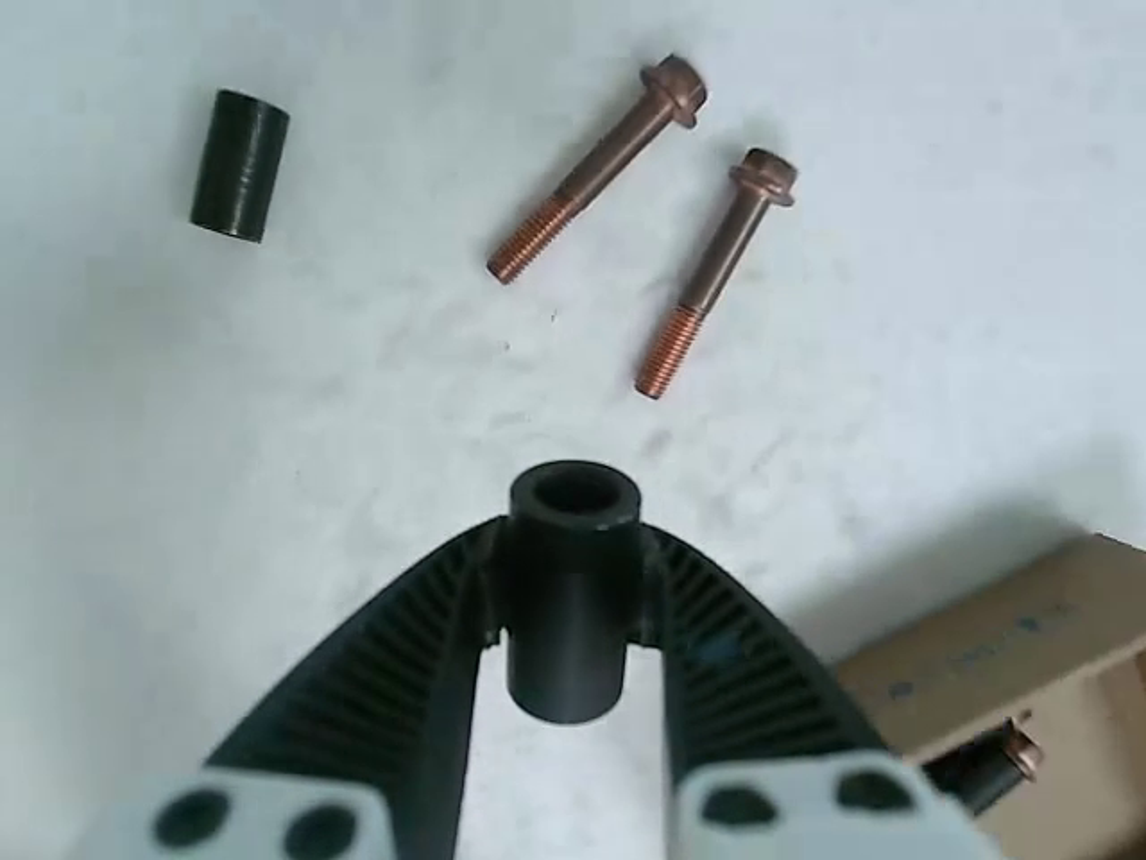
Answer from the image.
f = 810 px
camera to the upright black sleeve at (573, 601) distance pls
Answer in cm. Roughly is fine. 12 cm
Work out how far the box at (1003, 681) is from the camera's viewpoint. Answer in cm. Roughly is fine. 24 cm
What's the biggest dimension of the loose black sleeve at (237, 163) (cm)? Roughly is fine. 3 cm
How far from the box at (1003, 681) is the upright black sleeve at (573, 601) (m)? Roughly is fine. 0.18 m
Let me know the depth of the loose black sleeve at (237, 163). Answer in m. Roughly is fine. 0.20 m
